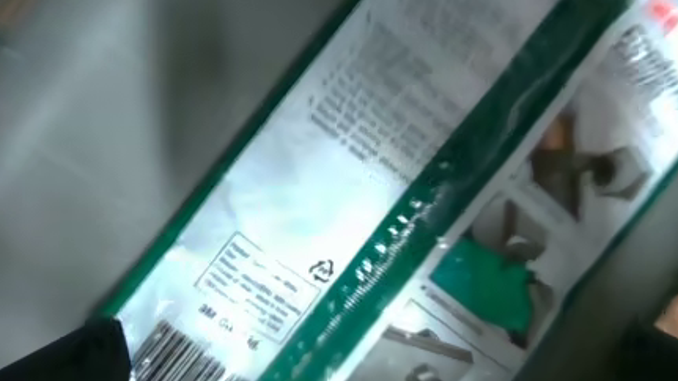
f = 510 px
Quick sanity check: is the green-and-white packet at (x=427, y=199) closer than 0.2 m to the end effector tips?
yes
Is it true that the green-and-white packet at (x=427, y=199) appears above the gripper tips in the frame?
yes
